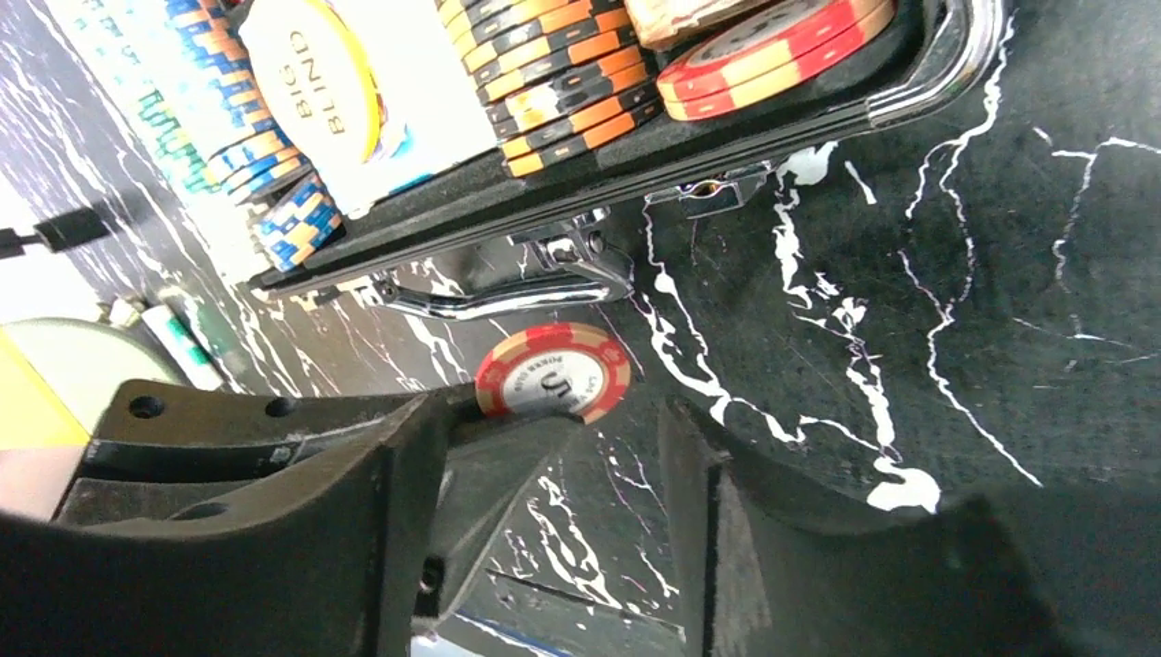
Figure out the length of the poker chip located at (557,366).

3.7 centimeters

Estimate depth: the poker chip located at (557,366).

14.6 centimeters

